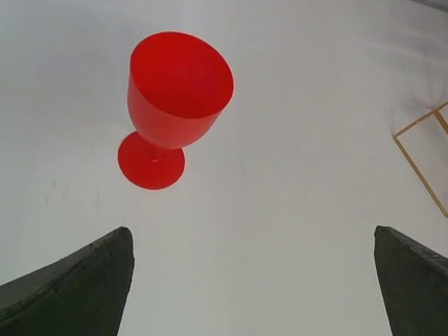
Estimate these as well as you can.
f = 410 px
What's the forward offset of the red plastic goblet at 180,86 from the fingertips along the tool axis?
Around 216 millimeters forward.

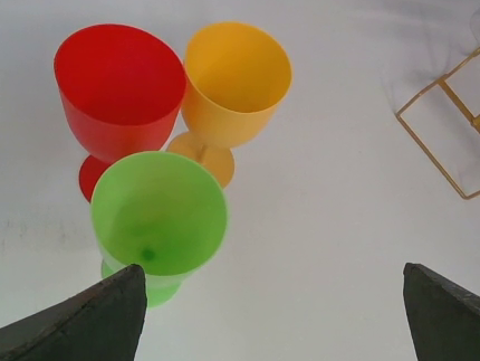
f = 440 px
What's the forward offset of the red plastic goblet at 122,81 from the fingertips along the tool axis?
Around 214 millimeters forward.

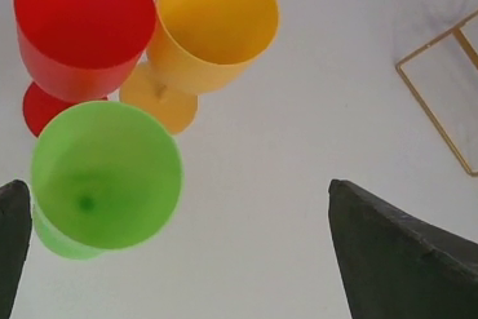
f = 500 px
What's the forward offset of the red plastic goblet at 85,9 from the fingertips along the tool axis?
Around 203 millimeters forward.

